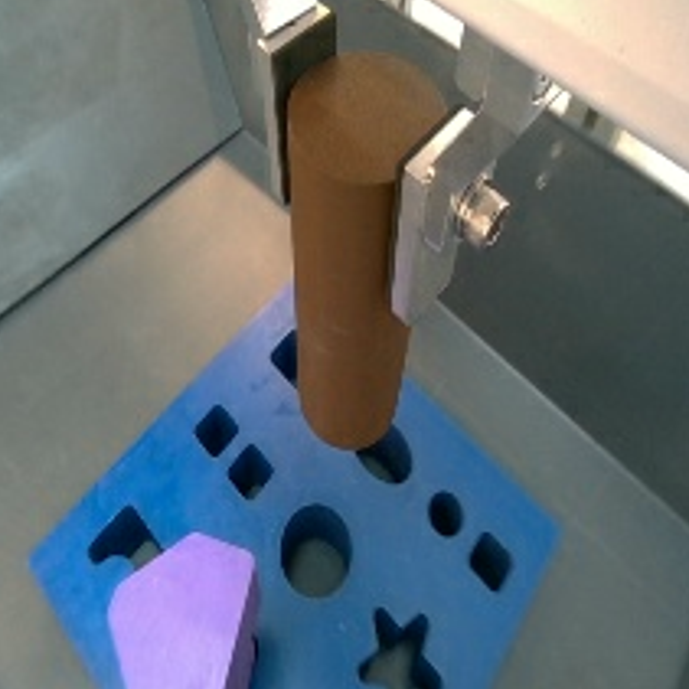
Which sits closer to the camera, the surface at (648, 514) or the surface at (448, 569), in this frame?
The surface at (448, 569)
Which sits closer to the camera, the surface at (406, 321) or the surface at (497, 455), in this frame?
The surface at (406, 321)
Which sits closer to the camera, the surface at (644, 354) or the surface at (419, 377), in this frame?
The surface at (644, 354)
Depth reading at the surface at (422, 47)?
372 mm
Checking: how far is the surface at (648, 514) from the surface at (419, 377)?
184 mm
